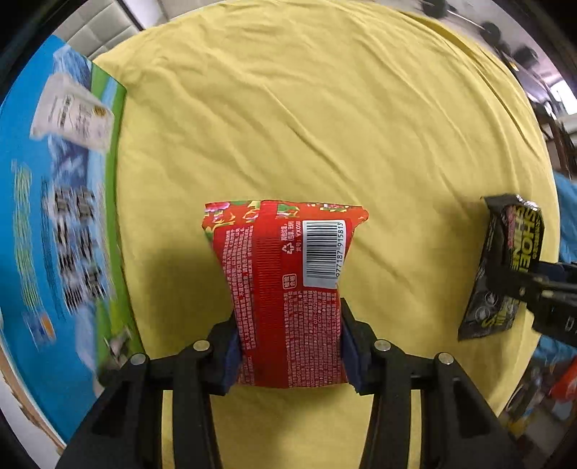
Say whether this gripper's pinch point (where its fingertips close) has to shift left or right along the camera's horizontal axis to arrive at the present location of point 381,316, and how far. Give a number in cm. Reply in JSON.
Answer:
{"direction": "right", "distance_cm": 5.0}

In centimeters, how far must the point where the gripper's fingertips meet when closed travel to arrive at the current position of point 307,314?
4.8

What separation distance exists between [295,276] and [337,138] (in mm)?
71

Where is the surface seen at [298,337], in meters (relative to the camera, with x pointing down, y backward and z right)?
(0.038, -0.085, 0.004)

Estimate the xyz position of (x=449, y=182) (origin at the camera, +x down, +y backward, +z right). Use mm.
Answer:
(-35, -100, 92)

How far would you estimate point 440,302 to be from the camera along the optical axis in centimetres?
10.6

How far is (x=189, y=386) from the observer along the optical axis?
0.053 meters

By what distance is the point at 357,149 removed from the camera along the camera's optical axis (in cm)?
10.1

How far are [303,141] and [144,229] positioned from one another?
0.098 m

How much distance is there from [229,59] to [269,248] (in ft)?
0.380

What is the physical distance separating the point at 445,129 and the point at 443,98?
0.026 meters

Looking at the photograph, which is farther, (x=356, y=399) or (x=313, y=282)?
(x=356, y=399)

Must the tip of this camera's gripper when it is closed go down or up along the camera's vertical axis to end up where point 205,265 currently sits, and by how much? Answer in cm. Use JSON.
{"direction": "up", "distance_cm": 2.4}

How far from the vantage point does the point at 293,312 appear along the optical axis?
84 mm

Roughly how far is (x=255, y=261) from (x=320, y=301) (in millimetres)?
30

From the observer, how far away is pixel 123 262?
10.6 cm

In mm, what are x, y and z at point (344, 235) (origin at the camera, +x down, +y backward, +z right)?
(-3, -81, 21)

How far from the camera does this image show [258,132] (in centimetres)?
10.1

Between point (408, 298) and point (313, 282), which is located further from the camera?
point (408, 298)

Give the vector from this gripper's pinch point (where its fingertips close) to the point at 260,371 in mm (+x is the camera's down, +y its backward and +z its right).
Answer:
(22, 44, -13)

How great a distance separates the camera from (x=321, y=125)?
10.1cm

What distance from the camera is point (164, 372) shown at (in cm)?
6.2

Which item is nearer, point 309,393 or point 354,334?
point 354,334

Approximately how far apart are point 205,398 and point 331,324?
0.182ft

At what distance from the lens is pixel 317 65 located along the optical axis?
0.097 m
